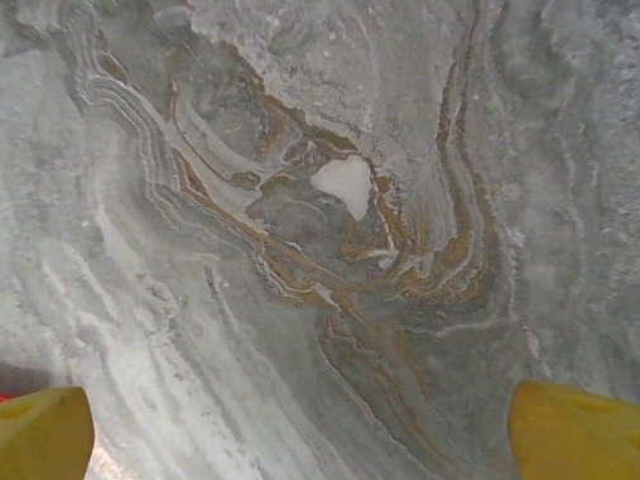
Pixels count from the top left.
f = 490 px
Input: how far away is the point at 343,109 from the camera in this shot
[a] 6.6 inches
[b] 21.5 inches
[c] 11.9 inches
[d] 38.7 inches
Output: [a]
Input: how far away is the point at 140,139 from the camera in this shot
[a] 13.3 inches
[b] 9.4 inches
[c] 6.6 inches
Output: [c]
Input: how far away is the point at 118,455 from the camera in this shot
[a] 3.6 inches
[b] 6.0 inches
[c] 10.0 inches
[d] 2.2 inches
Output: [b]
